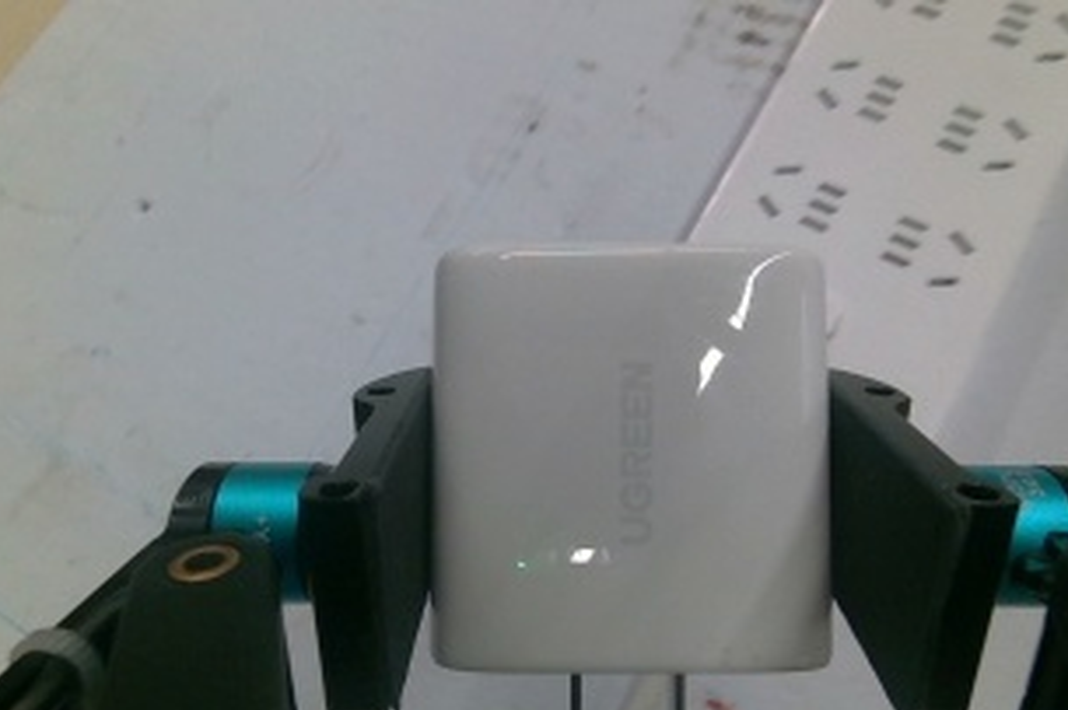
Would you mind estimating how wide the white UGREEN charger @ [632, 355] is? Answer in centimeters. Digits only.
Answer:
4.8
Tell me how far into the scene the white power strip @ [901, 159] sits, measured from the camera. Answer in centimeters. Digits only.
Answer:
22.6
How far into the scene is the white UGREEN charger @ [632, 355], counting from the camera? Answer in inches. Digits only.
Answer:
3.6
